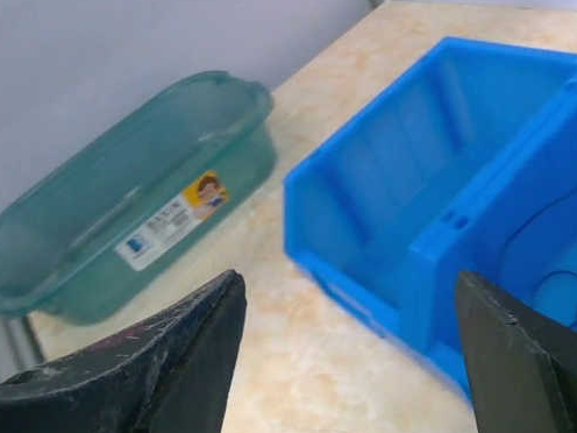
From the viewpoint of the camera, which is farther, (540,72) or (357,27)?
(357,27)

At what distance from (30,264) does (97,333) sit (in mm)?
169

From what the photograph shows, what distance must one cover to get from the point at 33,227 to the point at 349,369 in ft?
1.60

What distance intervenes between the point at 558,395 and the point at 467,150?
0.45m

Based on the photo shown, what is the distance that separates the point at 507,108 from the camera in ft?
1.38

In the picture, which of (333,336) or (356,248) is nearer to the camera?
(333,336)

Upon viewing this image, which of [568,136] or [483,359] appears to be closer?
[483,359]

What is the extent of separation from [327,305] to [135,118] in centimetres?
42.5

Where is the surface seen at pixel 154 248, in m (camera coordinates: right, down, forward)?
(-0.138, 0.033, 0.555)

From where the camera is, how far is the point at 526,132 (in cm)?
31.1

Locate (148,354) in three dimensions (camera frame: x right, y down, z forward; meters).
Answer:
(-0.023, 0.023, 0.089)

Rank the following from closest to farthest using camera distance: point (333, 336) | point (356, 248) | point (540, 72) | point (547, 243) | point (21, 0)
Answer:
1. point (547, 243)
2. point (540, 72)
3. point (333, 336)
4. point (356, 248)
5. point (21, 0)

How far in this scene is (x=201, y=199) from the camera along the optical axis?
0.56m

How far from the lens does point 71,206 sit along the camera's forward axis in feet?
2.32

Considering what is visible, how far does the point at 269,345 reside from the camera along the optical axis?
17.47 inches

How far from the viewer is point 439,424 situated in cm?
32.6

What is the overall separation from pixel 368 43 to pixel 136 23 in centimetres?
32.5

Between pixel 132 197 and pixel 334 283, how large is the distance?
0.43m

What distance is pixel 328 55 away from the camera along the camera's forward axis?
30.85 inches

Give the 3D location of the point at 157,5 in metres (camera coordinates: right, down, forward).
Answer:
(-0.173, -0.284, 0.704)

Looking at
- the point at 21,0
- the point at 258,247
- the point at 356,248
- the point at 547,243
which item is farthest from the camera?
the point at 21,0

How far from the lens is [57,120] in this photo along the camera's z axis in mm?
689

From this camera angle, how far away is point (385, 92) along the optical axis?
422mm
